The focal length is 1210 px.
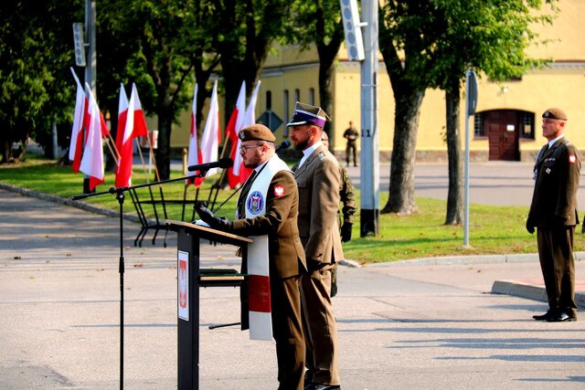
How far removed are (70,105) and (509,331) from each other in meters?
40.7

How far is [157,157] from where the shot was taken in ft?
128

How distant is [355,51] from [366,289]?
19.8 feet

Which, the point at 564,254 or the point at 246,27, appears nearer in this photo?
the point at 564,254

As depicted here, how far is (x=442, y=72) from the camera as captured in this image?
20812 millimetres

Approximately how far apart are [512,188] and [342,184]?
24.0 m

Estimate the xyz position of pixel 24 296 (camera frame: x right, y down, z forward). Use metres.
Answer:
(-3.01, 1.14, 13.54)

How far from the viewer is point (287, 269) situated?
7.37 m

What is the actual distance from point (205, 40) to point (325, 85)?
10.9 feet

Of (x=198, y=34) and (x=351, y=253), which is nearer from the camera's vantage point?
(x=351, y=253)

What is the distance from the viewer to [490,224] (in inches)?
874

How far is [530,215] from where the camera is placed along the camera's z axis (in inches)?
449

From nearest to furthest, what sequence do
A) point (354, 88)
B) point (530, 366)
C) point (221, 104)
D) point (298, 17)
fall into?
1. point (530, 366)
2. point (298, 17)
3. point (354, 88)
4. point (221, 104)

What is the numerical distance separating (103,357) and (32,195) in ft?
83.3

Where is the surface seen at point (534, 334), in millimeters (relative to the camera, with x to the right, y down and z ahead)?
(2140, 1238, 10695)

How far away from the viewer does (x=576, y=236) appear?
1950cm

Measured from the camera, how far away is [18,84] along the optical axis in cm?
4672

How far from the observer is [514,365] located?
9.21 metres

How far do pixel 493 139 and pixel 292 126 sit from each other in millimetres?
47812

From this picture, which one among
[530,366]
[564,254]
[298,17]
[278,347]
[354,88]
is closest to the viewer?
[278,347]

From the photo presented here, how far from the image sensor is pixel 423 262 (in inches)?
671

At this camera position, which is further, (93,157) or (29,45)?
(29,45)

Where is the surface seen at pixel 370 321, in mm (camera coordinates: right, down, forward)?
(754, 1217, 11656)
